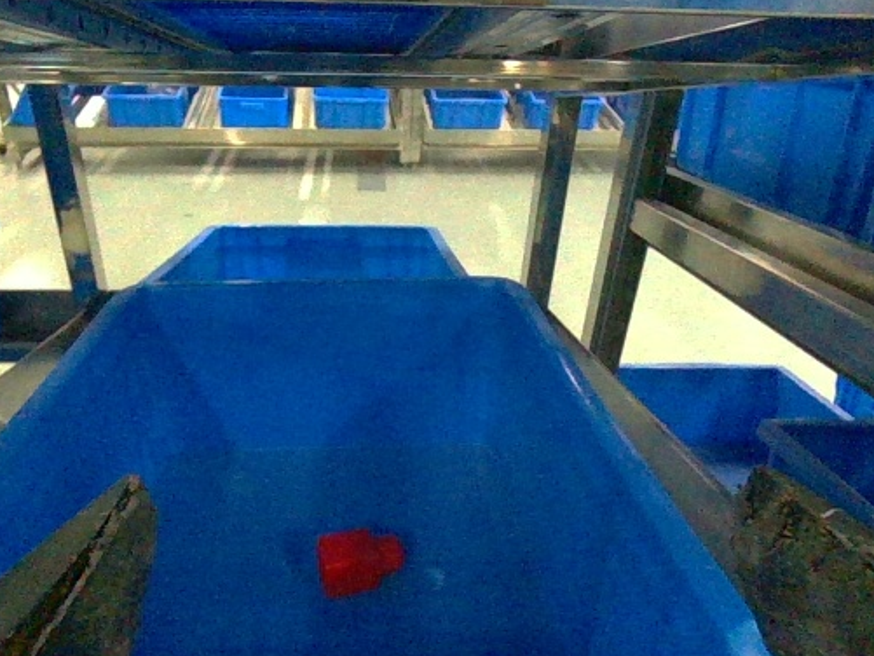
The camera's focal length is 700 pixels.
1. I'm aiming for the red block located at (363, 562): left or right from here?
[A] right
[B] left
B
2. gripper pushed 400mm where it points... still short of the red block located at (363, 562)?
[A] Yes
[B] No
B
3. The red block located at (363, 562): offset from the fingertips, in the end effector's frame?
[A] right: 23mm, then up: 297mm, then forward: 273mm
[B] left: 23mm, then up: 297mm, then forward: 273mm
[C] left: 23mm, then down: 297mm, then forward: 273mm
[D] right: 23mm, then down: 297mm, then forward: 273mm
C
